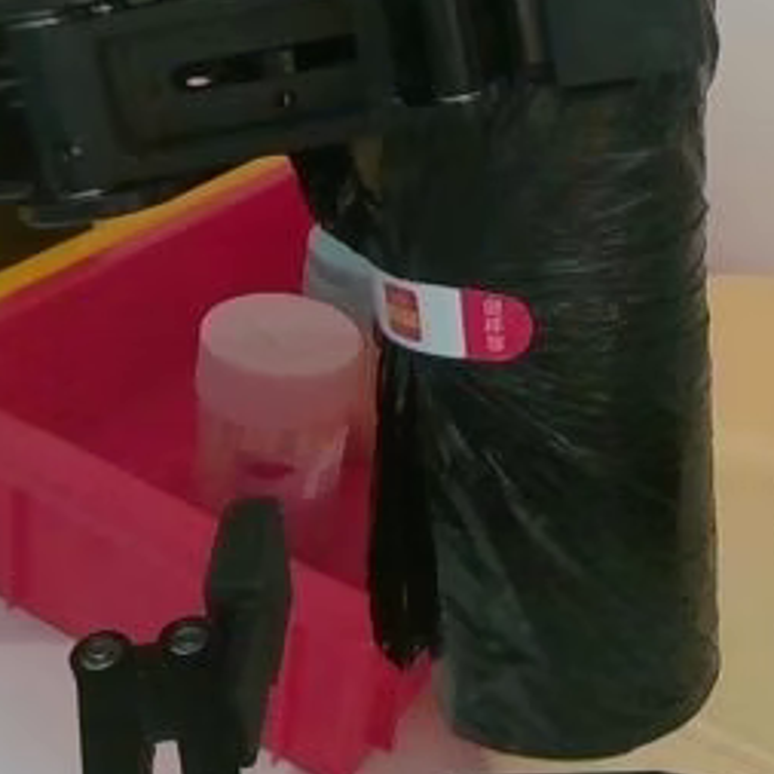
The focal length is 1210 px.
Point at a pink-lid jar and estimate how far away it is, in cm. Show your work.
Pixel: (279, 362)
Endpoints: (200, 416), (353, 416)
Span in pixels = 353 − 200 = 153 px
Real span ≈ 4.6 cm
Depth = focal length × real span ÷ span in pixels = 1210 × 4.6 ÷ 153 = 36.4 cm
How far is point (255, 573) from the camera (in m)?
0.15
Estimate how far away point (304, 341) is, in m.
0.37
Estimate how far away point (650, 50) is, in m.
0.14
